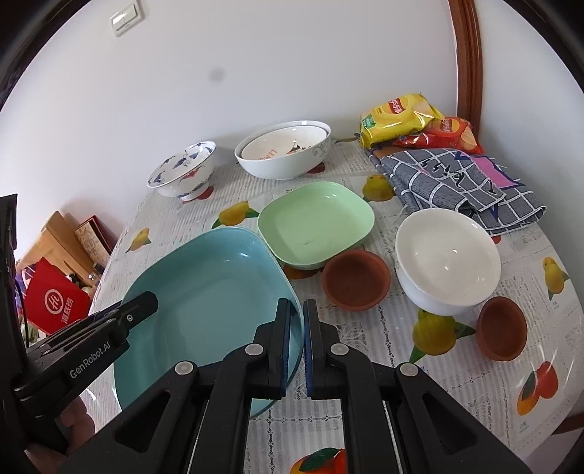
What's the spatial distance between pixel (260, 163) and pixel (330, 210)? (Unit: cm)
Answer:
14.3 cm
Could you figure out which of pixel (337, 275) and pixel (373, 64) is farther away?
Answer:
pixel (373, 64)
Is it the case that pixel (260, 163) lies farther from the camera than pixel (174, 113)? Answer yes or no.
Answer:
no
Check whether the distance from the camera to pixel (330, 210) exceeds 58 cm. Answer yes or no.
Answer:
no
